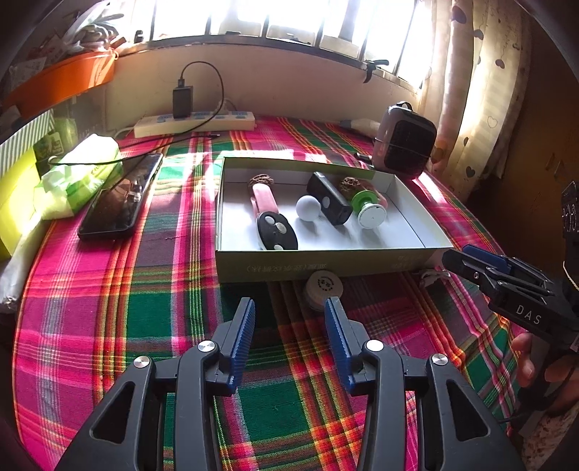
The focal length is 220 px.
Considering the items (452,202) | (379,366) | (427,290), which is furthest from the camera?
(452,202)

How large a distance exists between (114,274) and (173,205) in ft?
0.33

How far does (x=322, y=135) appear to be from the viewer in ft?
1.52

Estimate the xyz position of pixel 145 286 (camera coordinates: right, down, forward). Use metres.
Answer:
(-0.112, 0.032, 0.146)

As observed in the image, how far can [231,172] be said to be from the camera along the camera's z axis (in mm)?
244

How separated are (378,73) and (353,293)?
2.157 feet

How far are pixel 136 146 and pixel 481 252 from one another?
1.719ft

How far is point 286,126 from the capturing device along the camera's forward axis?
472 mm

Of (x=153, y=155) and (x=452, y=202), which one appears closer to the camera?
(x=153, y=155)

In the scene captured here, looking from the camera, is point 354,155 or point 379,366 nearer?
point 379,366

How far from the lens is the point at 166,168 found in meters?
0.26

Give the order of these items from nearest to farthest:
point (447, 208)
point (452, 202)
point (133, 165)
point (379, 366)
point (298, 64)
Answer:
point (379, 366), point (133, 165), point (447, 208), point (452, 202), point (298, 64)

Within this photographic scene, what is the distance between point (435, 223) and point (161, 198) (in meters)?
0.32

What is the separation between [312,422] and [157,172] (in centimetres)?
31.7

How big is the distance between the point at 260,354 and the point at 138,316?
93 millimetres

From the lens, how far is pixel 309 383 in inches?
4.88

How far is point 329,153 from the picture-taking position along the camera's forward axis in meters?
0.38

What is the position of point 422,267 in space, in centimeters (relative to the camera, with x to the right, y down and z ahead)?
(14.4, 2.3, 21.0)

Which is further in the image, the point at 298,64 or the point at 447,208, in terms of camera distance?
the point at 298,64

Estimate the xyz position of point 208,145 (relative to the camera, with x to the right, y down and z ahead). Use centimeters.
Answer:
(-13.5, -16.9, 33.0)

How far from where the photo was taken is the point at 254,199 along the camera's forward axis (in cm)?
22.3

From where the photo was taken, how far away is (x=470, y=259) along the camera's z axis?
134 mm

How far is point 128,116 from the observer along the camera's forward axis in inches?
14.53
